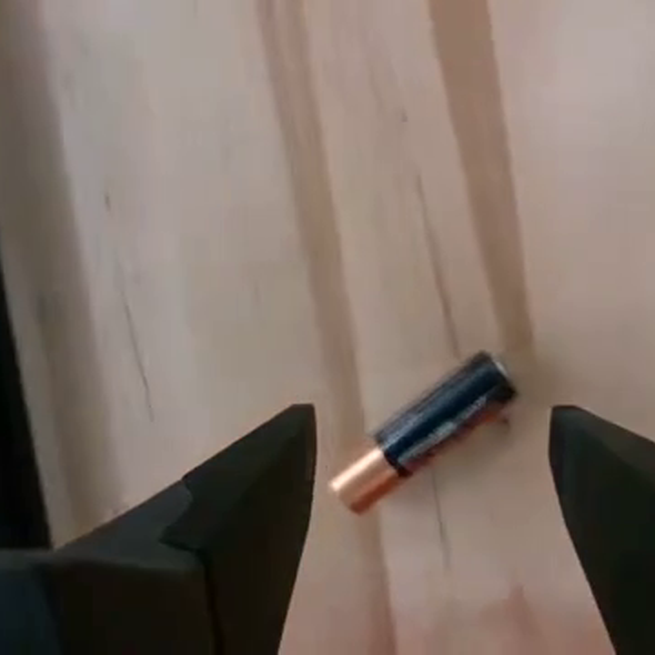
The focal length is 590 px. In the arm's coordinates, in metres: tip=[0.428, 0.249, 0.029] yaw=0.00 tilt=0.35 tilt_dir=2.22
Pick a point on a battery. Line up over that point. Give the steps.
Battery: at (466, 399)
Where the gripper would land: (458, 405)
Error right in the picture ≈ 0.002 m
Error up in the picture ≈ 0.001 m
Picture right, in the arm's axes = (cos(yaw), sin(yaw)) = (cos(0.00), sin(0.00)) = (1.000, 0.000)
Picture up, in the arm's axes = (-sin(yaw), cos(yaw)) = (0.000, 1.000)
Move = error right × picture right + error up × picture up = 0.002 × (1.000, 0.000) + 0.001 × (0.000, 1.000) = (0.002, 0.001) m
New position = tip + move = (0.428, 0.249) + (0.002, 0.001) = (0.430, 0.250) m
Length of the move = √(0.002² + 0.001²) = 0.002 m
Lined up before the move (within 0.02 m)? 0.002 < 0.02, so yes
